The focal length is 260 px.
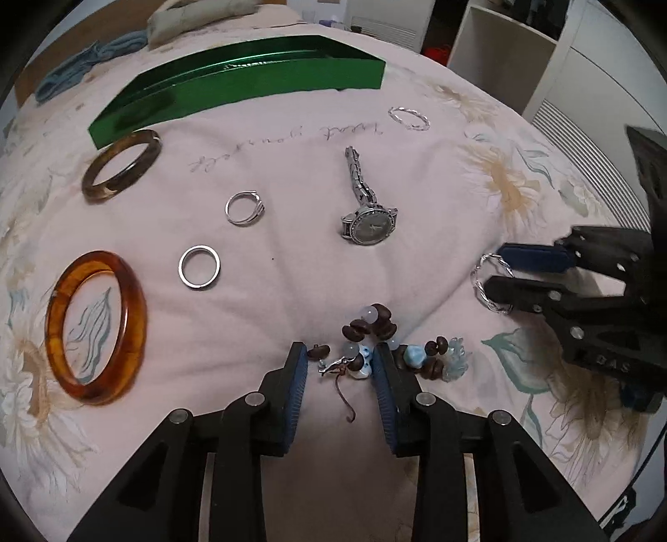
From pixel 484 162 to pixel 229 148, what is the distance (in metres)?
0.19

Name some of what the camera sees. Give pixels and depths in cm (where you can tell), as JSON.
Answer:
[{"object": "bead bracelet", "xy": [384, 330]}, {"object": "watch", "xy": [366, 217], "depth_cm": 11.3}, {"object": "orange bangle", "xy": [99, 326]}, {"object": "green box", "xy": [233, 90], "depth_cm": 16.4}, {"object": "plain ring", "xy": [198, 267]}, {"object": "fancy ring", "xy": [243, 208]}]

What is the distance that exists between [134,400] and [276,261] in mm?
87

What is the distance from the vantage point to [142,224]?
107 millimetres

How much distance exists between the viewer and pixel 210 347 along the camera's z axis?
87 millimetres

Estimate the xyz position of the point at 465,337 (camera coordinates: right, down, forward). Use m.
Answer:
(0.057, 0.024, 0.103)

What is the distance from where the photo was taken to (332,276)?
0.354 feet

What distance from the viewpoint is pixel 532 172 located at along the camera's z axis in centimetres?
17.3

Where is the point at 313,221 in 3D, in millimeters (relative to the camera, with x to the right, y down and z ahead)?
(-12, -30, 120)

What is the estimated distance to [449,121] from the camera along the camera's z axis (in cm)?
19.5

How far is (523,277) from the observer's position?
4.95 inches

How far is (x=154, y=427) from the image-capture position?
0.223ft

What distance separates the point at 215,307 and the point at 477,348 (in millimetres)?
114

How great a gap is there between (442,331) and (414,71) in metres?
0.38

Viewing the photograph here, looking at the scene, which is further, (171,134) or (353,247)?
(171,134)

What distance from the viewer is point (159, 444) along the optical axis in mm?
48

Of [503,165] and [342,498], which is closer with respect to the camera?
[342,498]

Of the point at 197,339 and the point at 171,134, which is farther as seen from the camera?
the point at 171,134
